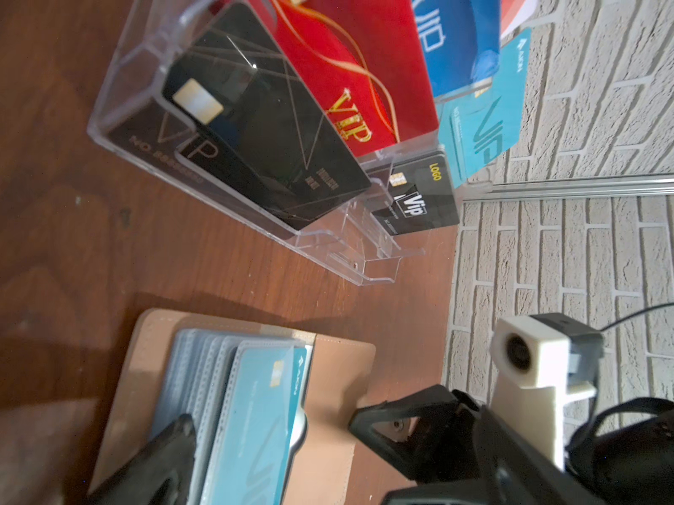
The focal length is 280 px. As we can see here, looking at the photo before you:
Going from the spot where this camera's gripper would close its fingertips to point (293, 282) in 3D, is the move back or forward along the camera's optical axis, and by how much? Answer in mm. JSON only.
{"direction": "forward", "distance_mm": 75}

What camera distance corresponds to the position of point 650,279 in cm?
61.1

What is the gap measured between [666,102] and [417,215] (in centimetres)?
62.9

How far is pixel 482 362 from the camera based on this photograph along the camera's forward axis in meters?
0.704

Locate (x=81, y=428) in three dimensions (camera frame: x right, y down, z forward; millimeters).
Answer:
(-76, 49, 82)

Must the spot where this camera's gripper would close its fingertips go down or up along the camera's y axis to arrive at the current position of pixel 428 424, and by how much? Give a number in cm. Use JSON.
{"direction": "down", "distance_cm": 6.1}

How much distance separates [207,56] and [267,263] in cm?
9.0

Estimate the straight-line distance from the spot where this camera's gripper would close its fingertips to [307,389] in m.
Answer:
0.074

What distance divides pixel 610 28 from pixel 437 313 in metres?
0.489

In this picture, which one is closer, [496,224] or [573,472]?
[573,472]

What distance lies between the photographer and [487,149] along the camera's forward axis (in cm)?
20.2

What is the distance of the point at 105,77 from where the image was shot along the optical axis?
0.283 ft

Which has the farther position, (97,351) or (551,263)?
(551,263)

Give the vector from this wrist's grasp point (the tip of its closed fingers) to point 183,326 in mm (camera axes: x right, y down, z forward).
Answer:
(-57, -28, 14)

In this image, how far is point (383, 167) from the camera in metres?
0.152

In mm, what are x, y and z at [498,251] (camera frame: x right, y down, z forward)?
(440, 1, 769)

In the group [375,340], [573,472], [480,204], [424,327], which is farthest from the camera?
[480,204]

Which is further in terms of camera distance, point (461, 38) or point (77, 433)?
point (461, 38)

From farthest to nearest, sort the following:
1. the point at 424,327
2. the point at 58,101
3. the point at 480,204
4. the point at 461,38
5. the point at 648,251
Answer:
the point at 480,204 > the point at 648,251 > the point at 424,327 > the point at 461,38 > the point at 58,101

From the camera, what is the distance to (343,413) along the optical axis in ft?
0.650

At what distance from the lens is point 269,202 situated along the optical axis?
0.127 meters

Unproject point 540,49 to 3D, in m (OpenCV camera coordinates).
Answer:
(0.327, -0.304, 0.465)

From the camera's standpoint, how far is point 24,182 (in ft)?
0.236

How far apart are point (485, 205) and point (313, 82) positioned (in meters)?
0.839

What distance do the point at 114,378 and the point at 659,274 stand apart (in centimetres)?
92.5

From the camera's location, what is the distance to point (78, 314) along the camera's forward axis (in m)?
0.082

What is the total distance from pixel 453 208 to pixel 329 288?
0.327ft
